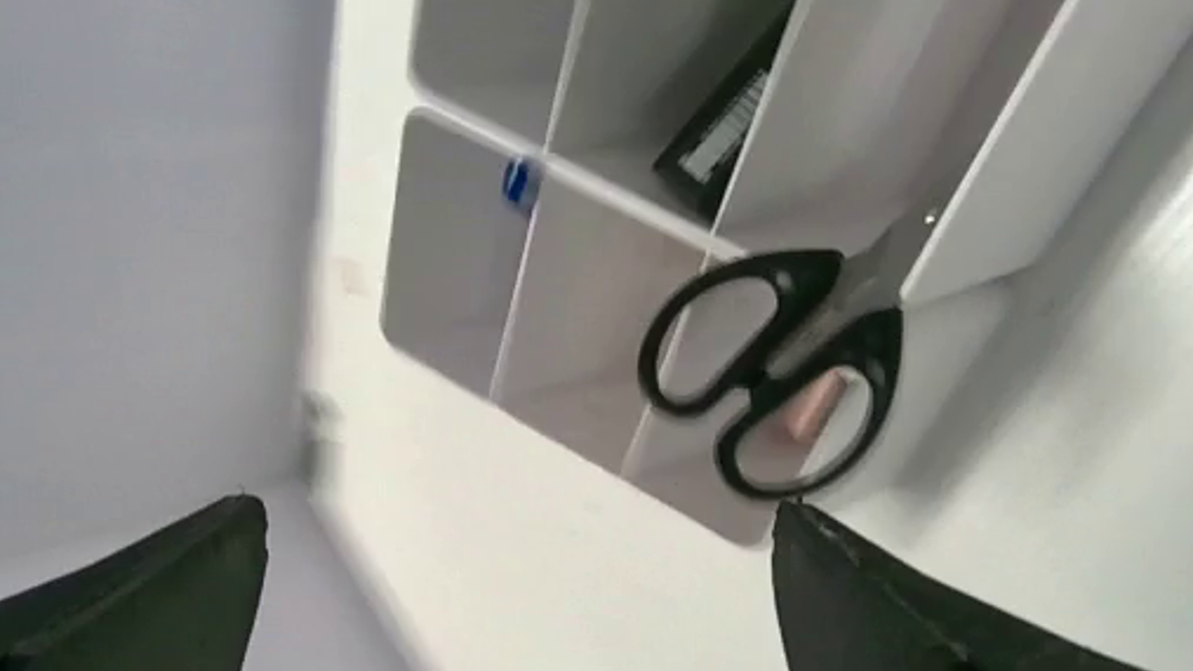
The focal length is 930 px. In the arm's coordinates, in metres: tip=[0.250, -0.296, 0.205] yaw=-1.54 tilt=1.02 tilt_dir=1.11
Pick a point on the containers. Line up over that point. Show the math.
Containers: pixel (989, 149)
Spot straight below the gripper: (1136, 288)
Error right in the image ≈ -0.010 m
Error up in the image ≈ 0.043 m
Image right, in the arm's axes = (cos(yaw), sin(yaw)) = (cos(-1.54), sin(-1.54)) = (0.031, -1.000)
Image up, in the arm's axes = (-sin(yaw), cos(yaw)) = (1.000, 0.031)
Move = error right × image right + error up × image up = -0.010 × (0.031, -1.000) + 0.043 × (1.000, 0.031) = (0.043, 0.011) m
New position = tip + move = (0.250, -0.296) + (0.043, 0.011) = (0.293, -0.285) m
Length of the move = √(0.043² + 0.011²) = 0.044 m
Lined up before moving (within 0.02 m)? 0.044 ≥ 0.02, so no
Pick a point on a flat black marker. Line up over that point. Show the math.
Flat black marker: pixel (718, 121)
Spot straight below the gripper: (1136, 288)
Error right in the image ≈ -0.077 m
Error up in the image ≈ 0.041 m
Image right, in the arm's axes = (cos(yaw), sin(yaw)) = (cos(-1.54), sin(-1.54)) = (0.031, -1.000)
Image up, in the arm's axes = (-sin(yaw), cos(yaw)) = (1.000, 0.031)
Move = error right × image right + error up × image up = -0.077 × (0.031, -1.000) + 0.041 × (1.000, 0.031) = (0.039, 0.078) m
New position = tip + move = (0.250, -0.296) + (0.039, 0.078) = (0.289, -0.218) m
Length of the move = √(0.039² + 0.078²) = 0.087 m
Lined up before moving (within 0.02 m)? 0.087 ≥ 0.02, so no
